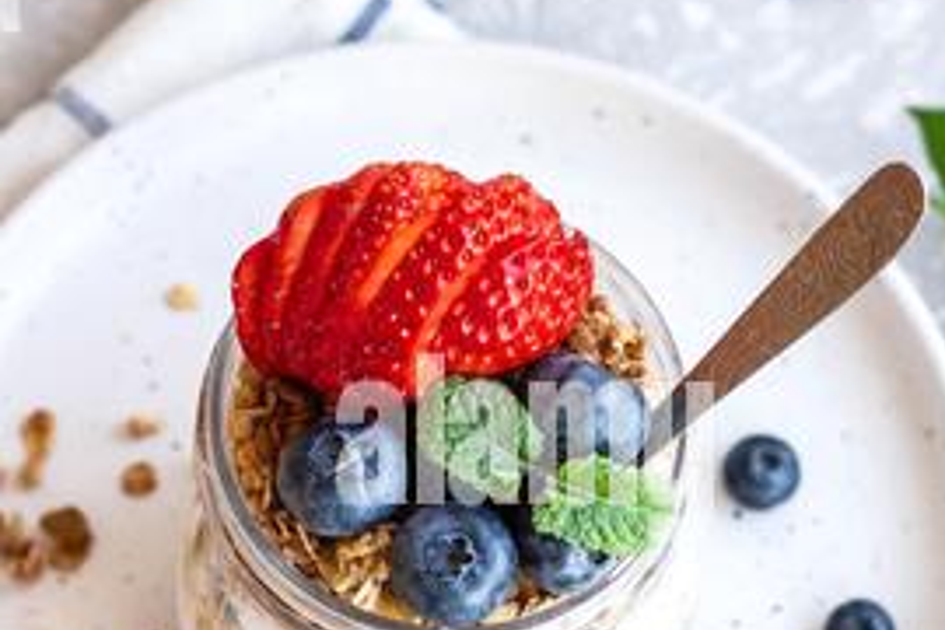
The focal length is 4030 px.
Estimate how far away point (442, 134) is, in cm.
72.0
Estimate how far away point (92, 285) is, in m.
0.709
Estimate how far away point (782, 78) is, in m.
0.772
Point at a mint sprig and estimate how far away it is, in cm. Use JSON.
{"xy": [603, 509], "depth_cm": 57.8}
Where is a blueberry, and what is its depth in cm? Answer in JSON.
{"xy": [344, 477], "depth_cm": 57.6}
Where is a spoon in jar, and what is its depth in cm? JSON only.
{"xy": [803, 292], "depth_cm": 59.8}
